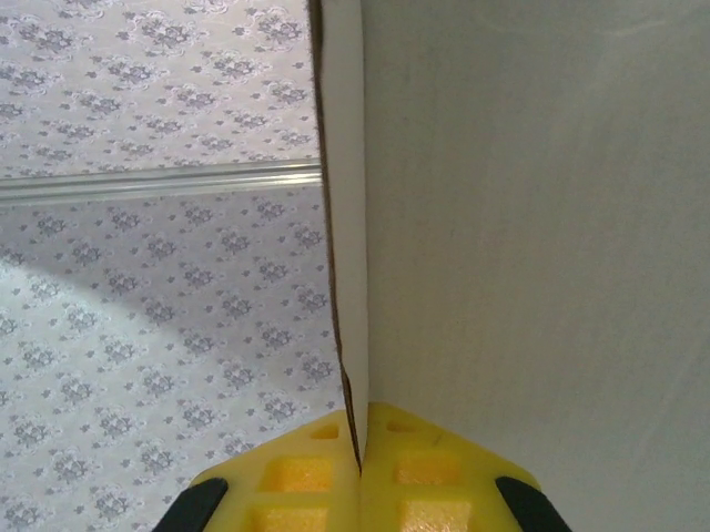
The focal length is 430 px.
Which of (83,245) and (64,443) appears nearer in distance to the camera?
(64,443)

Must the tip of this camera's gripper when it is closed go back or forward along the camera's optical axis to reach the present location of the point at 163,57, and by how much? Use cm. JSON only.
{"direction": "forward", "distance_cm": 43.2}

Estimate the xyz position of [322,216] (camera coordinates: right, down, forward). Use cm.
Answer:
(-6.3, -9.2, 80.0)

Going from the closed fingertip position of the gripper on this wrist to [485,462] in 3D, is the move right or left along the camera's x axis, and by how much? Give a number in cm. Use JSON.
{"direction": "right", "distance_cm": 1.9}

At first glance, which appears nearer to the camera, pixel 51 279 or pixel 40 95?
pixel 40 95

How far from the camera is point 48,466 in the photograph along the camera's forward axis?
0.663m

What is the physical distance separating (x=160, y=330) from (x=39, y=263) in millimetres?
254

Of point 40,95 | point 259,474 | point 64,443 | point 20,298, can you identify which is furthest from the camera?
point 20,298

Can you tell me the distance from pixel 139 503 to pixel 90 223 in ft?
1.577

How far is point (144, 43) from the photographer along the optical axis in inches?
19.79

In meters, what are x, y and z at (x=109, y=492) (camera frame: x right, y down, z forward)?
(-0.378, 0.346, 0.656)

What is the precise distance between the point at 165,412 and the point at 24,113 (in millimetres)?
484

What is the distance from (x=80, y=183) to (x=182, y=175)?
0.181m

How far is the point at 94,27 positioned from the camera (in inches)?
18.68

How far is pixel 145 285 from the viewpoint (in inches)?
29.52

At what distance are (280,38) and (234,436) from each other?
57.9cm

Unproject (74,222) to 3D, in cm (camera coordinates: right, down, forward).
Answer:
(-50.9, -8.0, 77.5)

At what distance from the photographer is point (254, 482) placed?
0.066 metres

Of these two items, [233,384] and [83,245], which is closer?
[233,384]

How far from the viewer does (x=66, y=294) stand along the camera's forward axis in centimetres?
74.0

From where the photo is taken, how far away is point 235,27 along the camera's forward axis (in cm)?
49.2

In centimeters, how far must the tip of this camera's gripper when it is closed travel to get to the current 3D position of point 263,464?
2.9

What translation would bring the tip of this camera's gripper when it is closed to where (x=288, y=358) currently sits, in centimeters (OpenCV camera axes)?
(-11.4, 11.8, 63.0)

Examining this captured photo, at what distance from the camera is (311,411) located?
2.296 ft

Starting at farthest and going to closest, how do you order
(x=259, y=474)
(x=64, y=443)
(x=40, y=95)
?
(x=64, y=443) → (x=40, y=95) → (x=259, y=474)

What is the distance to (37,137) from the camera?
0.651 m

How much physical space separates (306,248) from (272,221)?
0.083 m
